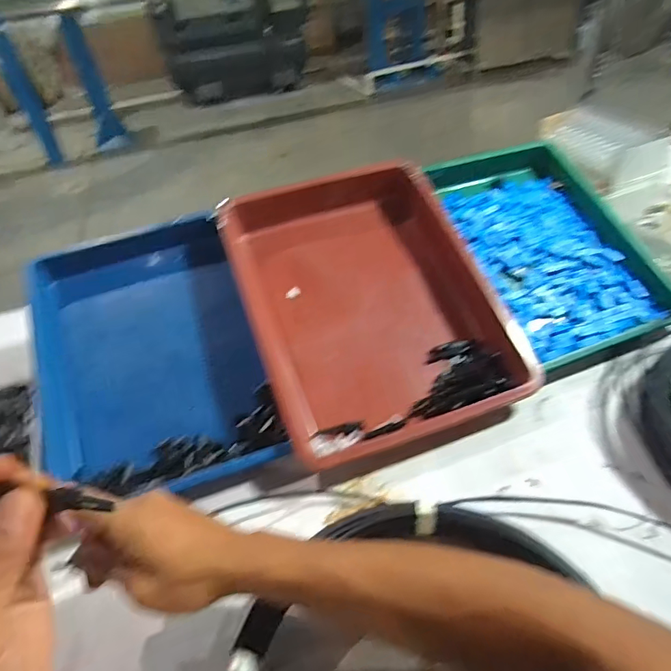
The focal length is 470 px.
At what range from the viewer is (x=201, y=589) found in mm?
313

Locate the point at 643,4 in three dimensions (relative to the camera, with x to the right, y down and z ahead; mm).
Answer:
(782, -841, 1200)

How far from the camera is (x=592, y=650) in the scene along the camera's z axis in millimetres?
247

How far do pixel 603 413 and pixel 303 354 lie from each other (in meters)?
0.32

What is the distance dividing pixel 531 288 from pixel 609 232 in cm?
15.1

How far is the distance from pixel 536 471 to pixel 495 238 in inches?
12.07

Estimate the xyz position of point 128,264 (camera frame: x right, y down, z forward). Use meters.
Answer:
(-0.248, -0.085, 0.567)

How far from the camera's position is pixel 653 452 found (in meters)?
0.43

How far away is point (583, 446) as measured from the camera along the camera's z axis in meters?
0.47

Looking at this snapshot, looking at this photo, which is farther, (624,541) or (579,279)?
(579,279)

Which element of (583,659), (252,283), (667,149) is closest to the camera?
(583,659)

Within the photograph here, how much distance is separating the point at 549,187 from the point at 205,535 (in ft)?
2.07

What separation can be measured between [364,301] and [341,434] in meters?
0.16

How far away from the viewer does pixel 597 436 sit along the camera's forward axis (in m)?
0.47

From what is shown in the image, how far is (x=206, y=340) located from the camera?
0.56 m

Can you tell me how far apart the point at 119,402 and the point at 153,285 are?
0.476 ft

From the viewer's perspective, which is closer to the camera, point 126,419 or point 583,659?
point 583,659

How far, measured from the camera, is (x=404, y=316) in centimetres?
55.3

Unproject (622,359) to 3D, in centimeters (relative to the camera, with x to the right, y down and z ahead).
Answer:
(31.2, 2.6, 51.5)

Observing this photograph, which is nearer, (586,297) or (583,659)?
(583,659)

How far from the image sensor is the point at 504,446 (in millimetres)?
471

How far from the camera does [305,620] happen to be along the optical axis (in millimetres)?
355

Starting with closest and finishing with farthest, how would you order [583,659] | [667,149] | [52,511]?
[52,511] → [583,659] → [667,149]
